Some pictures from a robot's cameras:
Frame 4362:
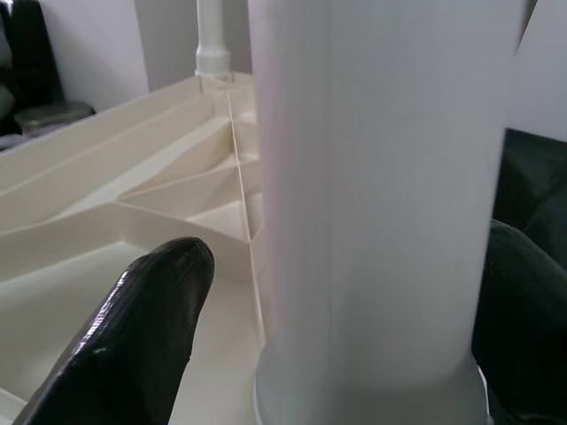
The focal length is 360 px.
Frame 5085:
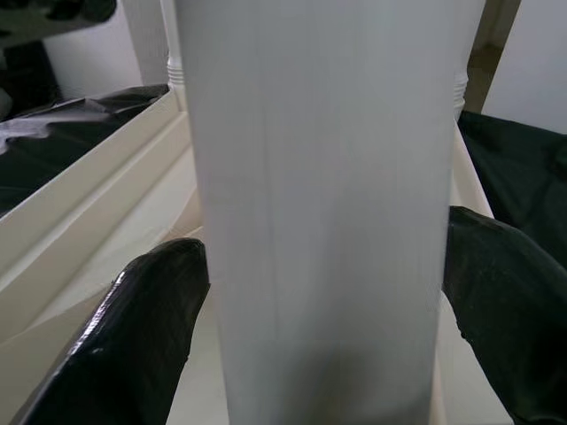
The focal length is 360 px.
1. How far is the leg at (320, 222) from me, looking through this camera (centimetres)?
About 6.1 cm.
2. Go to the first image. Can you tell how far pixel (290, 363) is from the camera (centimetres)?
About 7.2 cm.
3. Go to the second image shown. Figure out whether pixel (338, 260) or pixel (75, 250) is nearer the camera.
Pixel (338, 260).
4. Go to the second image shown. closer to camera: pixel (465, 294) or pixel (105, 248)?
Pixel (465, 294).
